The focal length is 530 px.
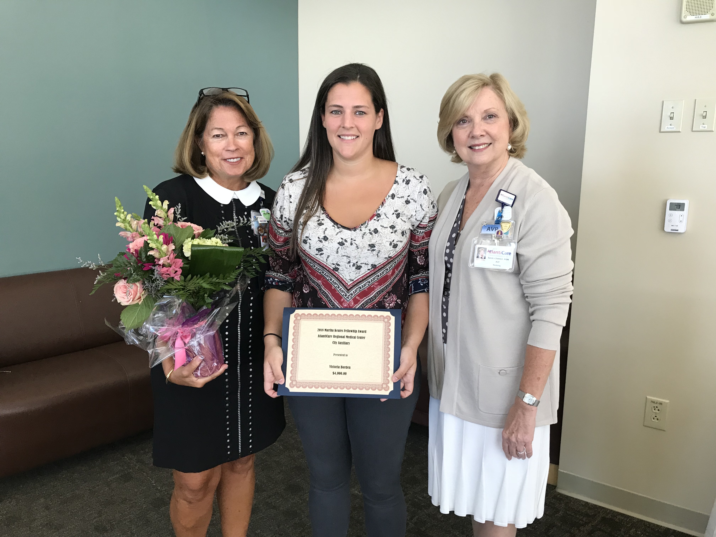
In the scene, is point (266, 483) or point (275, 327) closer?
point (275, 327)

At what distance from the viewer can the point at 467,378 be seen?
1.57 meters

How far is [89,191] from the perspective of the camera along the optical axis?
10.7 feet

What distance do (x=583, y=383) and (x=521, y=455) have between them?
1079mm

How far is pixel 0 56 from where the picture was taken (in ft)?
9.38

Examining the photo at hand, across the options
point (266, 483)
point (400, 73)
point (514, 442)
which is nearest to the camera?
point (514, 442)

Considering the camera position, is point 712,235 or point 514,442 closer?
point 514,442

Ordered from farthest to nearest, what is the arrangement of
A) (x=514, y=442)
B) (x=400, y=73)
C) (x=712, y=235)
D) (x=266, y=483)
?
(x=400, y=73) → (x=266, y=483) → (x=712, y=235) → (x=514, y=442)

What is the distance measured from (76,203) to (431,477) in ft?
8.80

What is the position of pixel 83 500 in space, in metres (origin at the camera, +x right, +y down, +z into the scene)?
(-1.30, 1.10, 2.49)

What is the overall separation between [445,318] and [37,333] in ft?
8.25

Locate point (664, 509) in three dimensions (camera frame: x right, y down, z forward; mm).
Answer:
(1347, 1055, 2312)

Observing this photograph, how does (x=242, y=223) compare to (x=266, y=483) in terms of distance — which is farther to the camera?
(x=266, y=483)

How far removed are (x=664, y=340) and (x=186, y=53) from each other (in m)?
3.31

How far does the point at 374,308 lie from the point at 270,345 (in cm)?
34

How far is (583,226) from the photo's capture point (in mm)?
2336

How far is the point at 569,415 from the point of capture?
2.49 metres

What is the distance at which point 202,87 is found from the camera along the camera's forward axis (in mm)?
3699

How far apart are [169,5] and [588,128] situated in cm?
276

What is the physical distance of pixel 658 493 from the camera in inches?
91.4

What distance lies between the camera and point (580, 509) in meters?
2.43

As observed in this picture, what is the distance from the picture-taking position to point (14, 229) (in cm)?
304

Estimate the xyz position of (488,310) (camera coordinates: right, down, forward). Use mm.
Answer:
(373, 119, 1506)
